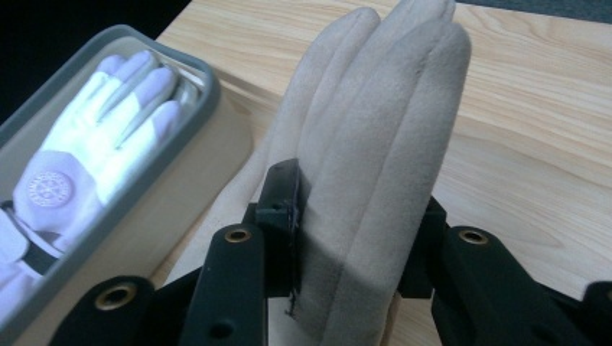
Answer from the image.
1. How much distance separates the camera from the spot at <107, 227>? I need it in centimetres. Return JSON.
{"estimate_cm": 20.9}
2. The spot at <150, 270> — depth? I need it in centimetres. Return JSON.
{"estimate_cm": 27.0}
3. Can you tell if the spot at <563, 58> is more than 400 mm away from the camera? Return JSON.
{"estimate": false}
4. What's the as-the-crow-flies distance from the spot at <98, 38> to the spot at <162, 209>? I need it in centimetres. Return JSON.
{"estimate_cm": 20.4}
